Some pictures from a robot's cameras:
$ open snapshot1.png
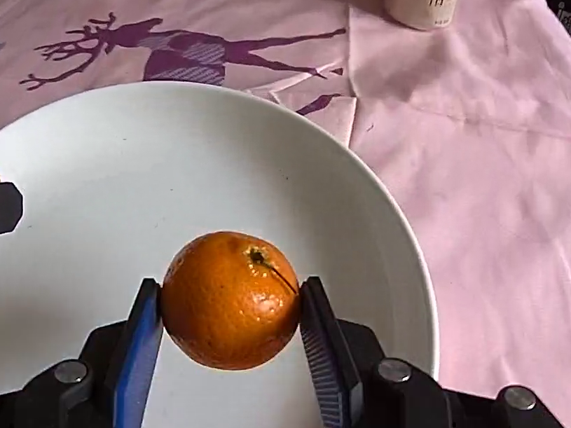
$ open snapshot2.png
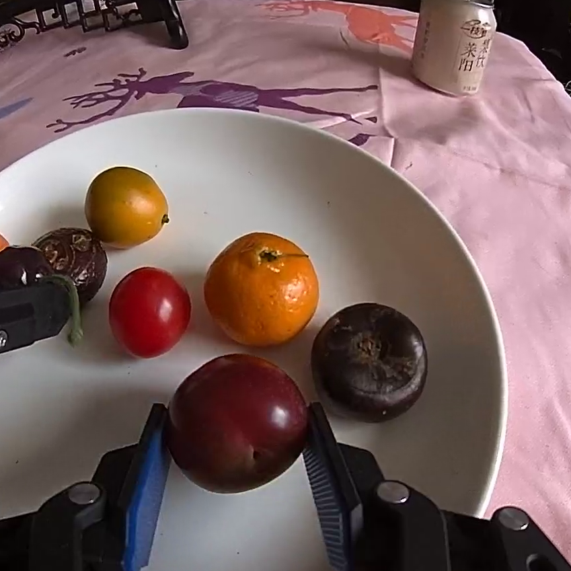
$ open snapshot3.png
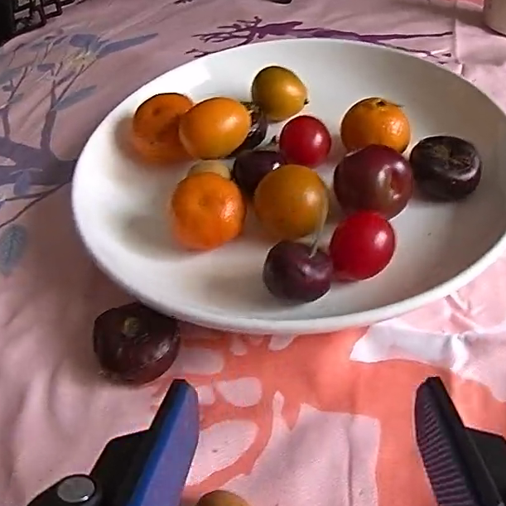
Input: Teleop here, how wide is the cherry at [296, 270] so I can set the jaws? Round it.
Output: 3cm
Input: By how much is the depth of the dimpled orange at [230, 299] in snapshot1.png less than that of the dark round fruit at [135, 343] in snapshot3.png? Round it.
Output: 10cm
